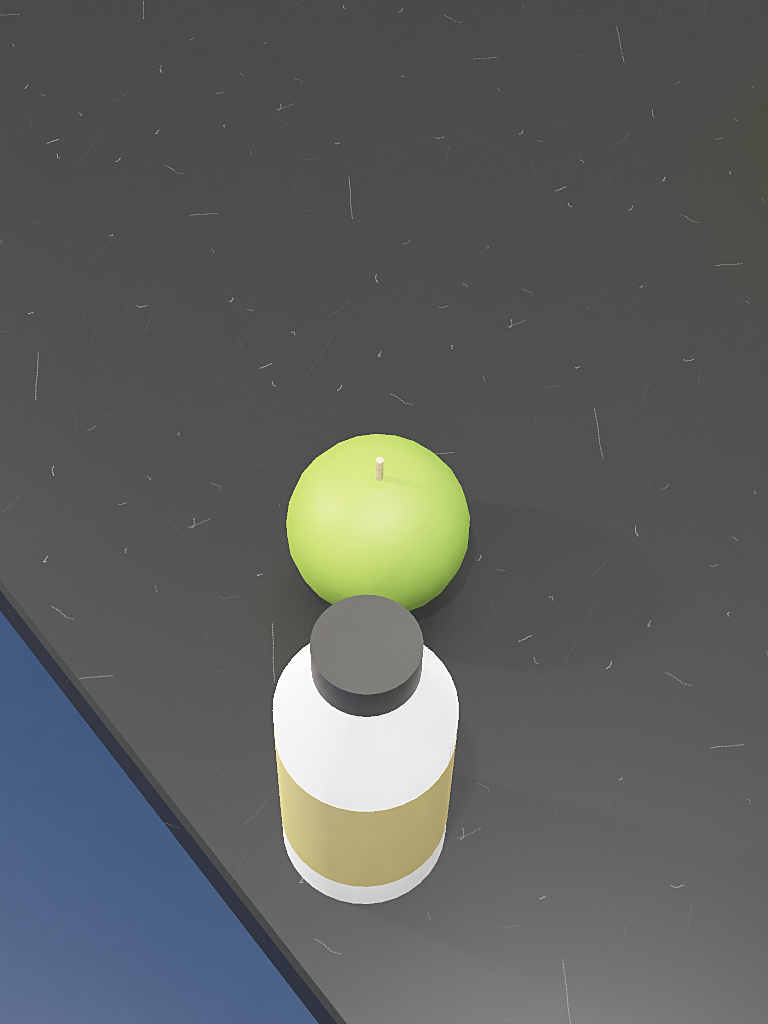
Question: How far off is the surface at (615, 841) from the bottle near (365, 752)? Roughly is fine.
Answer: around 127 mm

Question: Depth to the surface at (417, 782), please. Roughly is fine.
Answer: around 473 mm

Question: camera to the bottle near (365, 752) distance pls
Roughly is fine.
Answer: around 462 mm

Question: What depth would a depth sensor at the camera report for the surface at (615, 841)? Roughly is fine.
Answer: around 552 mm

Question: Of the surface at (265, 995) and the surface at (451, 812), is the latter farther from the camera? Return a boolean.
Answer: false

Question: The surface at (307, 121) and the surface at (201, 590): which of them is farther from the lens?
Answer: the surface at (307, 121)

Question: How much distance lies between the surface at (687, 488) and the surface at (307, 121), point to point? Roughly is fine.
Answer: around 236 mm

Question: How far is the surface at (687, 488) from where the picture was taken? Roughly is fine.
Answer: around 628 mm

